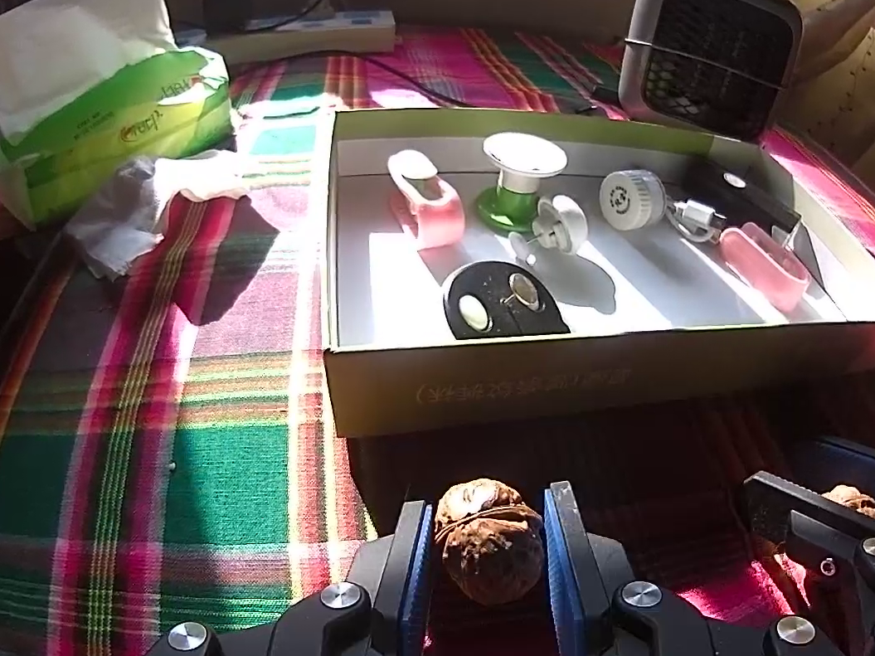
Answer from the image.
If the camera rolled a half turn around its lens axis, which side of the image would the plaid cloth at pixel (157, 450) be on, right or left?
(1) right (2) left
1
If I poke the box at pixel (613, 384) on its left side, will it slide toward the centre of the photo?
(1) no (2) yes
1
